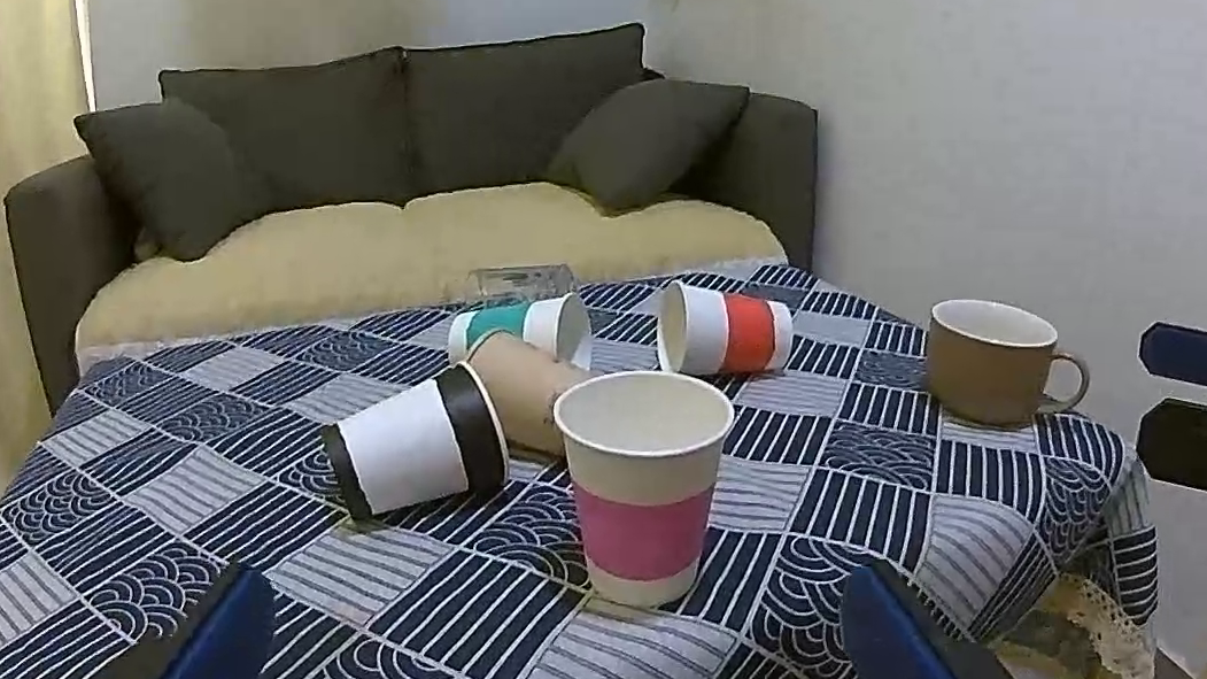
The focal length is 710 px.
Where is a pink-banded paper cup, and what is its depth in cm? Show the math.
Location: (682, 419)
Edge pixels: (634, 371), (683, 594)
Size in the image = √((683 - 634)² + (594 - 371)²) = 228 px
Actual size ≈ 10.5 cm
Distance from the camera = focal length × actual size / size in the image = 710 × 10.5 / 228 = 32.7 cm
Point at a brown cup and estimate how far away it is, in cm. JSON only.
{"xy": [989, 353], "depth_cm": 41.6}
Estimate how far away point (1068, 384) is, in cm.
64.5
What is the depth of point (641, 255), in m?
1.039
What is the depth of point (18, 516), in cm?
36.9
